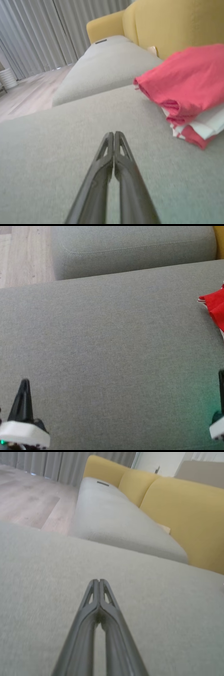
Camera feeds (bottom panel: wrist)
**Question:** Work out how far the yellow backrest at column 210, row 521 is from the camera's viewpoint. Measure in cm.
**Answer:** 80.6cm

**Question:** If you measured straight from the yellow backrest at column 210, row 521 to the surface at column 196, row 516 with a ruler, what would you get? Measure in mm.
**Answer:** 105mm

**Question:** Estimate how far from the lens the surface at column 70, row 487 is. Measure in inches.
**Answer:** 122.4in

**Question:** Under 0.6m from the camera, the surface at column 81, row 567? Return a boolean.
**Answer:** True

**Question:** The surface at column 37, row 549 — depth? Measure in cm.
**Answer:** 29.9cm

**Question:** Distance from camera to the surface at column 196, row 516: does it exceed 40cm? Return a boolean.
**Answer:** True

